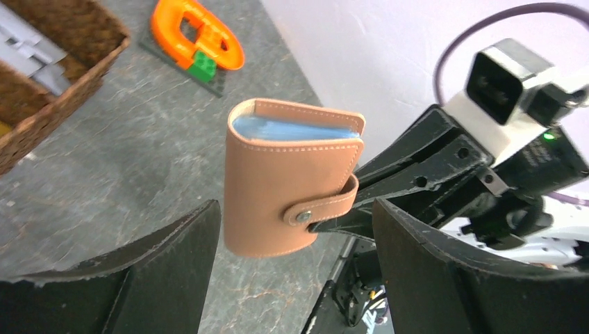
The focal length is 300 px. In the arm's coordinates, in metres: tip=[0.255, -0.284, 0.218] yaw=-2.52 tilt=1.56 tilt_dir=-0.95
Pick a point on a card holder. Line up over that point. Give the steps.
Card holder: pixel (291, 181)
Where the gripper would land: (124, 292)
Offset right in the picture ~ -0.002 m
Offset up in the picture ~ 0.014 m
Picture right, in the arm's axes = (cos(yaw), sin(yaw)) = (cos(-2.52), sin(-2.52)) = (-0.813, -0.582)
Picture up, in the arm's axes = (-sin(yaw), cos(yaw)) = (0.582, -0.813)
Move = offset right * picture right + offset up * picture up = -0.002 * (-0.813, -0.582) + 0.014 * (0.582, -0.813) = (0.010, -0.010) m
Target = tip + move = (0.255, -0.284) + (0.010, -0.010) = (0.265, -0.294) m
Distance to move = sqrt(0.010**2 + (-0.010)**2) = 0.014 m
Lined up already (within 0.02 m)? 0.014 < 0.02, so yes
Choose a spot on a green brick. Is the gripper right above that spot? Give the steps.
Green brick: pixel (203, 69)
Where the gripper would land: (124, 292)
Offset right in the picture ~ -0.012 m, ignoring height (the point only appears right of the landing spot because of the viewpoint)
Offset up in the picture ~ 0.284 m
Picture right, in the arm's axes = (cos(yaw), sin(yaw)) = (cos(-2.52), sin(-2.52)) = (-0.813, -0.582)
Picture up, in the arm's axes = (-sin(yaw), cos(yaw)) = (0.582, -0.813)
Move = offset right * picture right + offset up * picture up = -0.012 * (-0.813, -0.582) + 0.284 * (0.582, -0.813) = (0.175, -0.224) m
Target = tip + move = (0.255, -0.284) + (0.175, -0.224) = (0.430, -0.508) m
Distance to move = sqrt(0.175**2 + (-0.224)**2) = 0.284 m
Lined up (within 0.02 m)? 0.284 >= 0.02, so no
